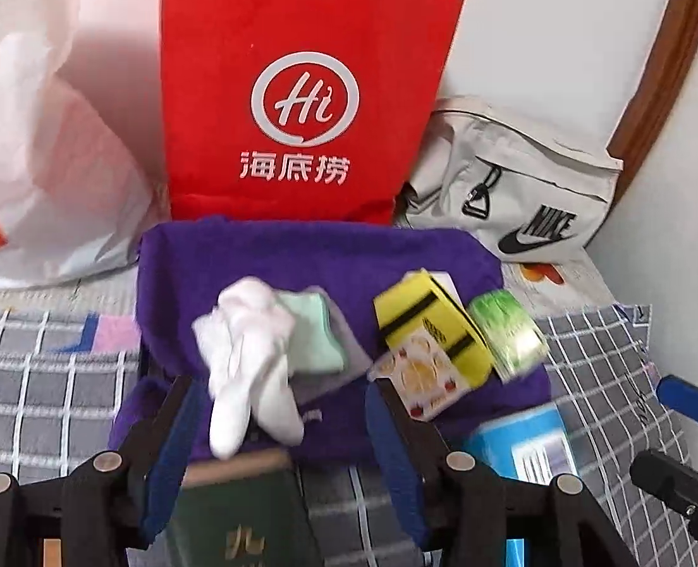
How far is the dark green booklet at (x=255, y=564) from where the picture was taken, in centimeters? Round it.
~16 centimeters.
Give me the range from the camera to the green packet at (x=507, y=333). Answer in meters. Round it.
~0.32 meters.
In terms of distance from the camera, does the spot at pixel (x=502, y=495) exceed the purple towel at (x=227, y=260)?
Nope.
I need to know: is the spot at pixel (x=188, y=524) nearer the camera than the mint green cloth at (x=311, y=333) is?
Yep.
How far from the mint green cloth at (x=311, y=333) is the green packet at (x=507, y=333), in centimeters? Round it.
~17 centimeters.
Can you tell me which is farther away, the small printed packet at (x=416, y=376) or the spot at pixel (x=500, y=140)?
The spot at pixel (x=500, y=140).
